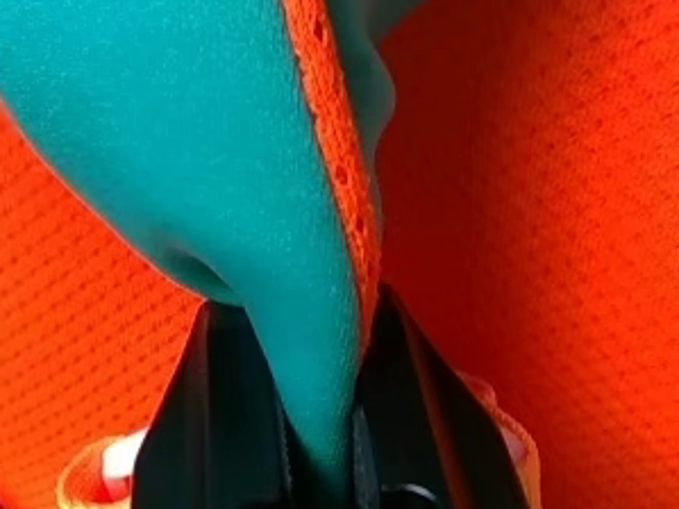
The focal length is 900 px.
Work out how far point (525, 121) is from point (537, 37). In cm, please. 1.3 cm
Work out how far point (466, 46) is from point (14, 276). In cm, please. 7.2 cm
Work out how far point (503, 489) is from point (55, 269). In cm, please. 7.1 cm
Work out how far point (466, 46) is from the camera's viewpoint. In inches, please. 5.0 in
